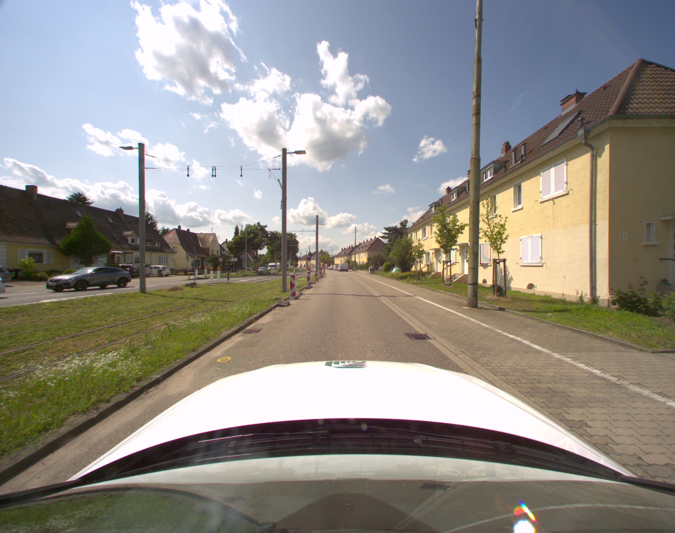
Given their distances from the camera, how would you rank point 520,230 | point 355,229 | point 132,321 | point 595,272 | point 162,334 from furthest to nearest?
point 355,229 > point 520,230 > point 595,272 > point 132,321 > point 162,334

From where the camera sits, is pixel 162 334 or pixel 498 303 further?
pixel 498 303

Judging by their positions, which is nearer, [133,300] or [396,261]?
[133,300]

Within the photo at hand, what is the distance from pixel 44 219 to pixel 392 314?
132 ft

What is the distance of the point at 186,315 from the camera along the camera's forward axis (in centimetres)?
870

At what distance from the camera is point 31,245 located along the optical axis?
980 inches

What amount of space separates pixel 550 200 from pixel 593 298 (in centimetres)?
448

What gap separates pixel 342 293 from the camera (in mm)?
13644

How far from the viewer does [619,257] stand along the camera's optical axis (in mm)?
8798

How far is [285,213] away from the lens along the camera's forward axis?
49.0ft

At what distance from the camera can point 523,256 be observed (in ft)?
42.3

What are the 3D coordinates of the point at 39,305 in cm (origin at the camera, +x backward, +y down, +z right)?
(-980, 157, -1175)

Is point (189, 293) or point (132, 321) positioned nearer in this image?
point (132, 321)

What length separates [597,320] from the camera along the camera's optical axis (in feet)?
20.7

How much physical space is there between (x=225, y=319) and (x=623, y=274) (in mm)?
13214

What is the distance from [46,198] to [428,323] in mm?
45052

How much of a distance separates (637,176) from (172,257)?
180 ft

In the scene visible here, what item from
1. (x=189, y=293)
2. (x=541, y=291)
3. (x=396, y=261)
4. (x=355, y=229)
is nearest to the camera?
(x=541, y=291)

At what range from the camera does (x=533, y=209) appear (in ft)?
40.3

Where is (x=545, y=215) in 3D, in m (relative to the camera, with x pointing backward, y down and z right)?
(-11.52, -2.25, 9.27)

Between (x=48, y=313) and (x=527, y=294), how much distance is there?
1895 centimetres

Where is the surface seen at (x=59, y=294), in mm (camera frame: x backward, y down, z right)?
(-14175, 1629, -15888)

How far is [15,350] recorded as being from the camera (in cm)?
502
